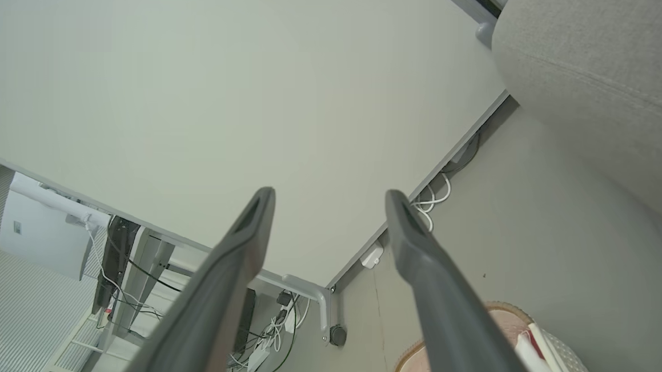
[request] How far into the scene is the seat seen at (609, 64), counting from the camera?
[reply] 20.5 centimeters
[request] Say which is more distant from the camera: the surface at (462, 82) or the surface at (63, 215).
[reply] the surface at (63, 215)
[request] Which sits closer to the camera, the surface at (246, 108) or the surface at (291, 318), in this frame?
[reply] the surface at (246, 108)
